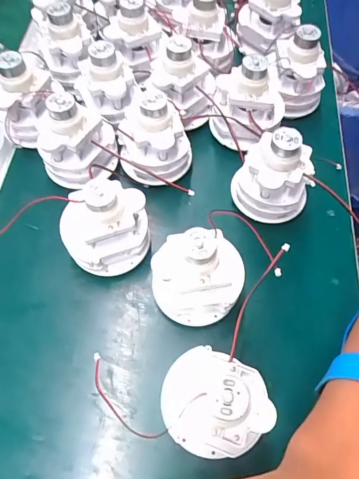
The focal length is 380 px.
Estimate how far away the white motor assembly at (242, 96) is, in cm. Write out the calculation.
Edge pixels: (246, 55), (246, 151)
Actual span ≈ 9.4 cm
Span in pixels = 151 − 55 = 96 px
Distance from the camera = focal length × actual span ÷ span in pixels = 380 × 9.4 ÷ 96 = 37.2 cm
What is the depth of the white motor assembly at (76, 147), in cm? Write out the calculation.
Edge pixels: (69, 93), (69, 189)
Actual span ≈ 8.6 cm
Span in pixels = 189 − 93 = 96 px
Distance from the camera = focal length × actual span ÷ span in pixels = 380 × 8.6 ÷ 96 = 34.0 cm
